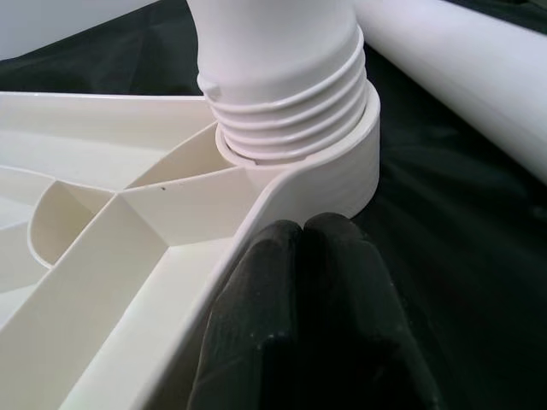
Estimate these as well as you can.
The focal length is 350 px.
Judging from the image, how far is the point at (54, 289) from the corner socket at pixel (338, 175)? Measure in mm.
about 106 millimetres
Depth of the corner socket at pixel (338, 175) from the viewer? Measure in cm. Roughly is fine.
about 11 centimetres
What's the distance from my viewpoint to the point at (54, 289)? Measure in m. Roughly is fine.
about 0.12 metres
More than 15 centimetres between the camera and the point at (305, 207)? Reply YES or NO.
NO
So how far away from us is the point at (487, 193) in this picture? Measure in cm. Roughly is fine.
about 12 centimetres
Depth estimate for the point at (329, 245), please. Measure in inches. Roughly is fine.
about 3 inches
